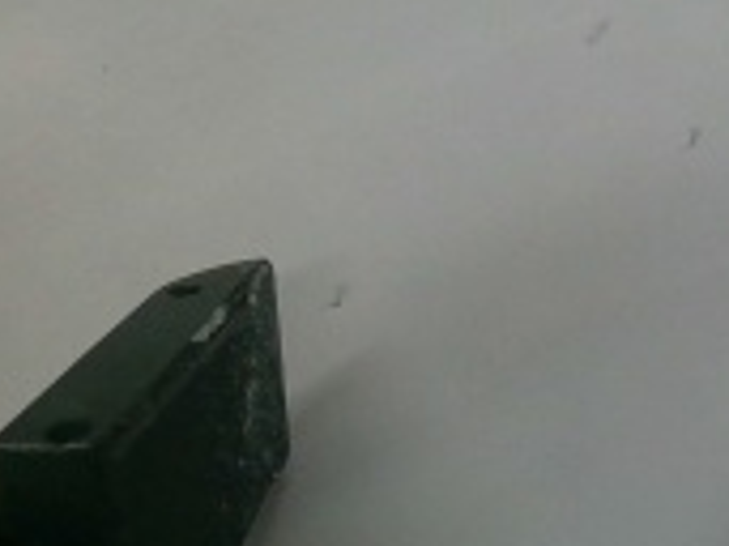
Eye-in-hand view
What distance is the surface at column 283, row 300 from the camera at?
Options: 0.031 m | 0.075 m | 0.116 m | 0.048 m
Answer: 0.116 m
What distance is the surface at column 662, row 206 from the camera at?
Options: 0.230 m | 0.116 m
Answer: 0.116 m
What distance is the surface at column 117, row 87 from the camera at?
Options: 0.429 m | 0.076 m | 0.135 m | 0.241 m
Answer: 0.135 m
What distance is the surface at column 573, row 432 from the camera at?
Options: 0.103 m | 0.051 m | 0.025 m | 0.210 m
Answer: 0.103 m
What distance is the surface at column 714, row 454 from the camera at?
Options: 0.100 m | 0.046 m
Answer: 0.100 m
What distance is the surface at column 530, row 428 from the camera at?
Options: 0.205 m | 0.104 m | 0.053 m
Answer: 0.104 m
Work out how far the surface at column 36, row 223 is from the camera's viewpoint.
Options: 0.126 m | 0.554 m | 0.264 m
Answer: 0.126 m
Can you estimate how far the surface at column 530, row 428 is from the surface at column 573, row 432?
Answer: 0.005 m.
